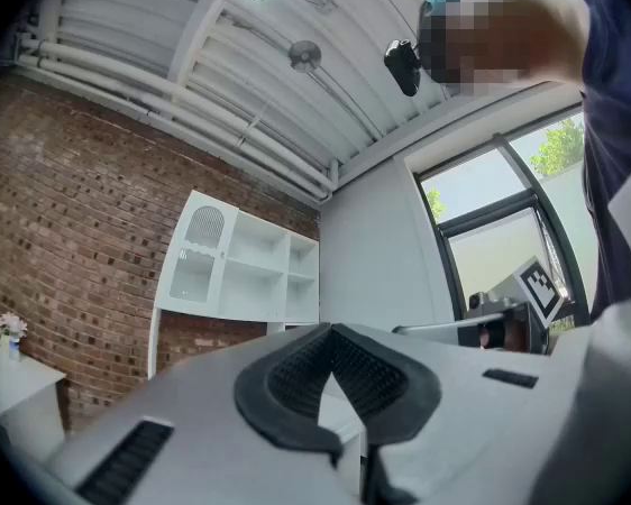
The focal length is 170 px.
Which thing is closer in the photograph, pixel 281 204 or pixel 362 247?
pixel 362 247

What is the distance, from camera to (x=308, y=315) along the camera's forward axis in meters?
1.258

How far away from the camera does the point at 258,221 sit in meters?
1.137

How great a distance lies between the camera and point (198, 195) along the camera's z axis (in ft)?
2.816

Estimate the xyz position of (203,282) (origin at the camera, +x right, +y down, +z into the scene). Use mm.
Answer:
(-714, 194, 991)

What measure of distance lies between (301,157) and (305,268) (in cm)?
124.1

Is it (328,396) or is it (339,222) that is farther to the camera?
(339,222)

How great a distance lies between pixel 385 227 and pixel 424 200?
0.462 metres

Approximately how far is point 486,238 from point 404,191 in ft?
2.620

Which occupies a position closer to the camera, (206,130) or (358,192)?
(206,130)

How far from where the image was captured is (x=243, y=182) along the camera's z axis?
1.459 m

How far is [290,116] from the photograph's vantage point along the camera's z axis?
128.9 cm

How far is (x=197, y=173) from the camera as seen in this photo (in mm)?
1166

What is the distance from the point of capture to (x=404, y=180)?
1286 mm

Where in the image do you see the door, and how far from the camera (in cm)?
[199,254], 81.5 cm

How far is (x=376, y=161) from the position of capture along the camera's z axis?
1509 millimetres

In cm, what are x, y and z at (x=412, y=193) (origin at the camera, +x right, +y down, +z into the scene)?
(79.1, -48.3, 120.8)

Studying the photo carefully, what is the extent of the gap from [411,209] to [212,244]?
1.395m
